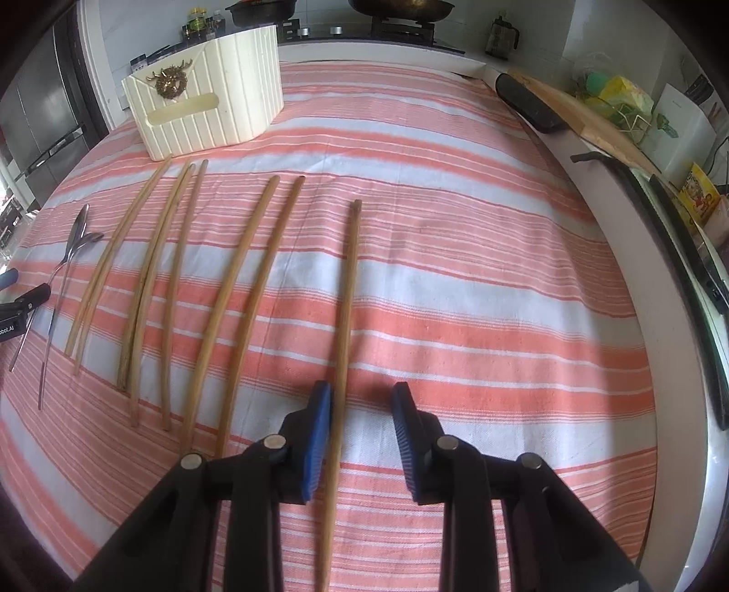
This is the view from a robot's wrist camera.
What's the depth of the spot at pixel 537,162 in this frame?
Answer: 24.8 centimeters
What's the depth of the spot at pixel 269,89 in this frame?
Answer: 22.2 centimeters
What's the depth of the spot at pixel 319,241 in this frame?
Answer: 16.7 centimeters
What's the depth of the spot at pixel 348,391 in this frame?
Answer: 12.7 centimeters
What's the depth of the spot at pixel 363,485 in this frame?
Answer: 10.6 centimeters
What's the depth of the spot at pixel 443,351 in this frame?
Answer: 13.7 centimeters
